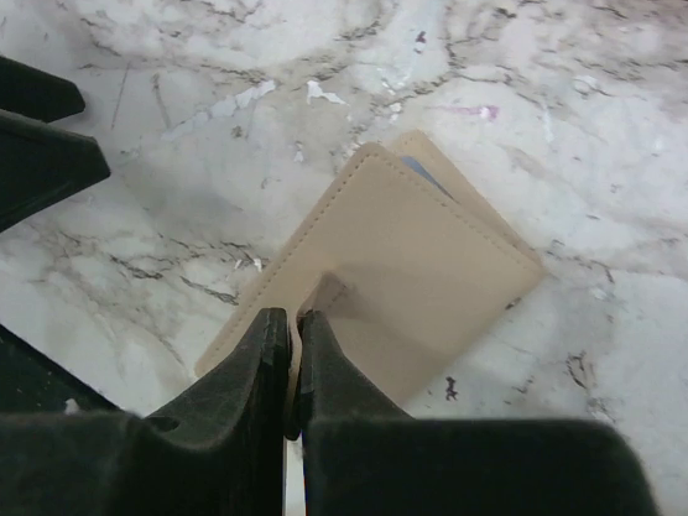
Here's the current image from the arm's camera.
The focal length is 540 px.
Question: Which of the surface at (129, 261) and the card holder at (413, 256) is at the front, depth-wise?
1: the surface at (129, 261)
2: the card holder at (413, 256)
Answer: 2: the card holder at (413, 256)

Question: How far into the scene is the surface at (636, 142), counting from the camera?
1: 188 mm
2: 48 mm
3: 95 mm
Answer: 1: 188 mm

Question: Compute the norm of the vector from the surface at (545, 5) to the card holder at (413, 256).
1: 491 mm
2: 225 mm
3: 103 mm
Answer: 3: 103 mm

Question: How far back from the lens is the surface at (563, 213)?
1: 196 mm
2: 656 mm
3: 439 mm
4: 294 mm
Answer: 1: 196 mm

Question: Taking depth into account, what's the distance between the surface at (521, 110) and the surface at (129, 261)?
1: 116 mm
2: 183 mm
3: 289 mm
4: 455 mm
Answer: 2: 183 mm

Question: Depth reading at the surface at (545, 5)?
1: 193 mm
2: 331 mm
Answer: 1: 193 mm

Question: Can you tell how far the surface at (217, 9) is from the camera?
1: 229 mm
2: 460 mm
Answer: 1: 229 mm

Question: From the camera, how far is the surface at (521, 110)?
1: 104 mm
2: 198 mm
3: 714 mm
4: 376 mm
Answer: 2: 198 mm

